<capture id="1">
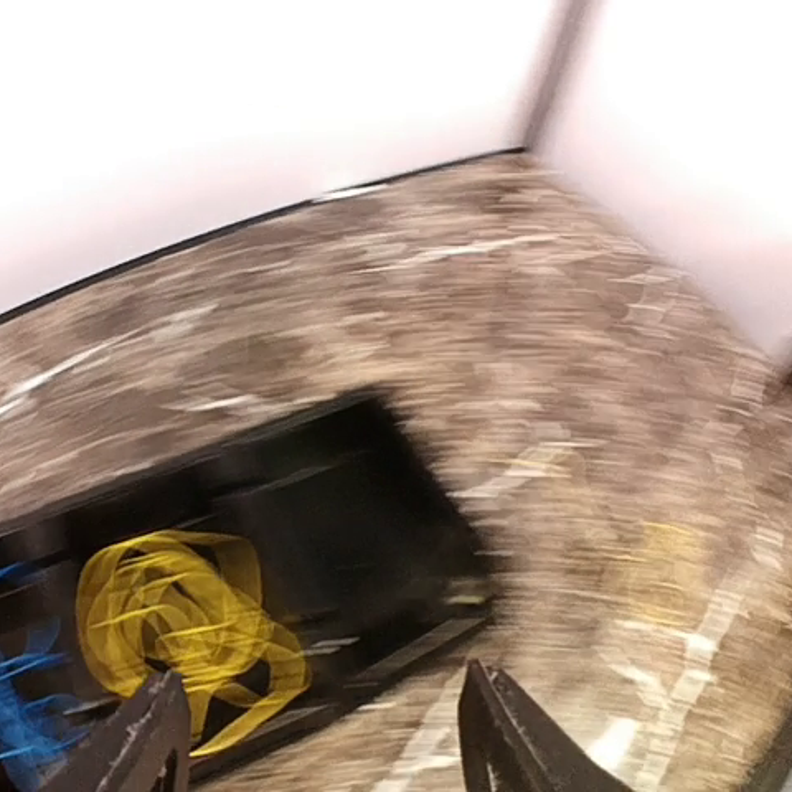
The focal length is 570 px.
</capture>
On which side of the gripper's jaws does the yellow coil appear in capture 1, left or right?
left
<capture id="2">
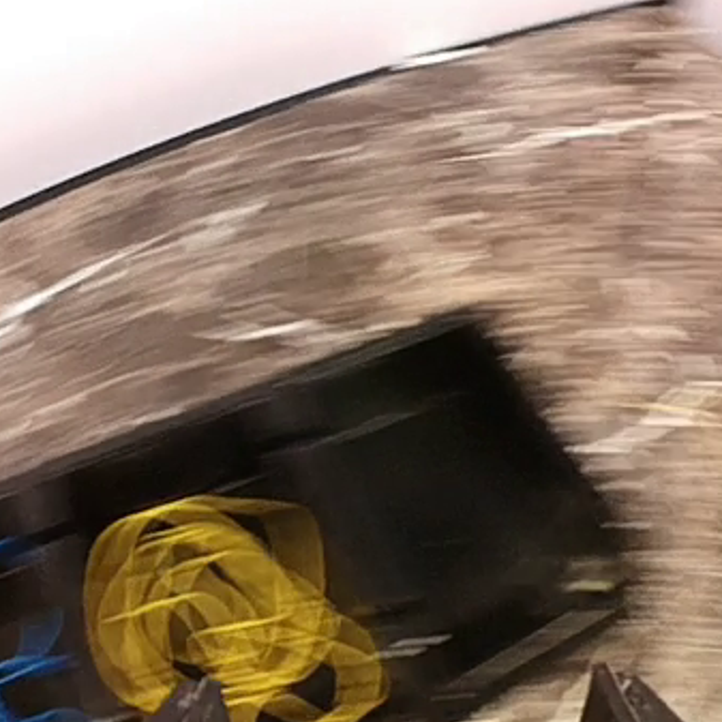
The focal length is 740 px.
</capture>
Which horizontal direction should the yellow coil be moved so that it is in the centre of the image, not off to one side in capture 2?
right
